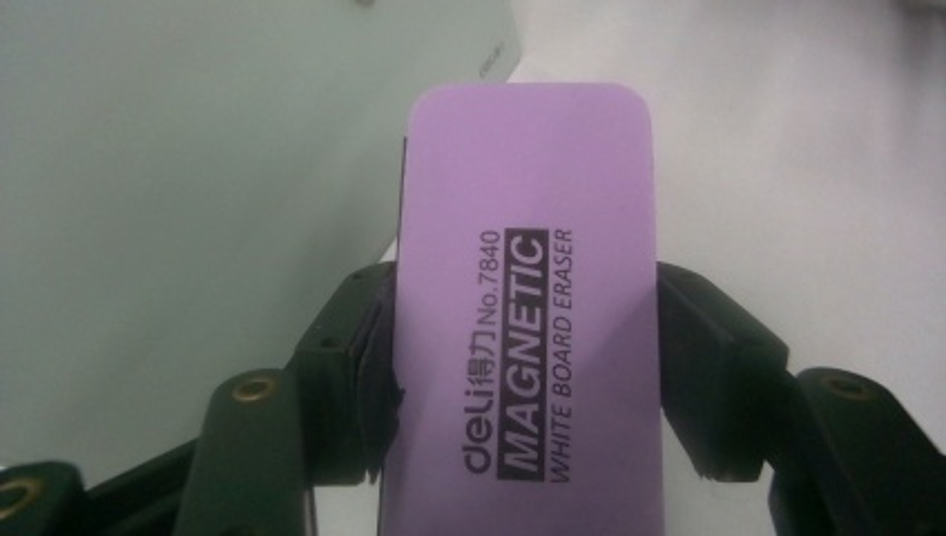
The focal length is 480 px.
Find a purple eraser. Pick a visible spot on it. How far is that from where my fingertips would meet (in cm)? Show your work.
Where the fingertips would meet: pixel (517, 295), depth ≈ 11.2 cm
Purple eraser: pixel (523, 458), depth ≈ 7.5 cm
Forward = object depth − fingertip depth = 7.5 − 11.2 = -3.7 cm
Right of the fingertips ≈ -0.3 cm
Down from the fingertips ≈ 2.3 cm
Straight-line distance = √(forward² + right² + down²) = √((-3.7)² + (-0.3)² + 2.3²) = 4.4 cm
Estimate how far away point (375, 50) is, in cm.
15.0
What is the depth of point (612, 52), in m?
0.23
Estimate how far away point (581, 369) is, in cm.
7.8
